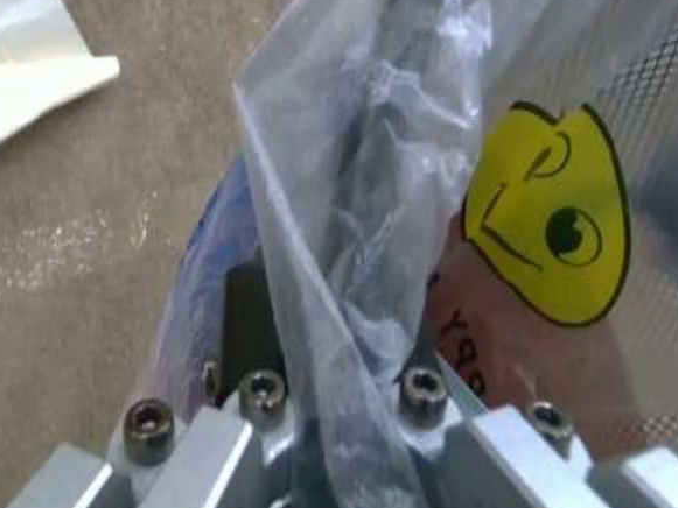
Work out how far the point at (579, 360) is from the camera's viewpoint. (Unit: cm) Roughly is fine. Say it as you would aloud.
twenty-three centimetres
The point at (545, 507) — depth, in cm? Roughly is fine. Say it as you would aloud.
eight centimetres
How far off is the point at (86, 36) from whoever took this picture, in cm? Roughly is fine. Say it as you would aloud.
fifty-two centimetres
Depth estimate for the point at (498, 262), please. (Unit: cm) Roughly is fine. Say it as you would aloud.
twenty-two centimetres
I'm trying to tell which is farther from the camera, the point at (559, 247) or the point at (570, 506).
the point at (559, 247)
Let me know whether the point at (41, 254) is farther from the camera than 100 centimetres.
no
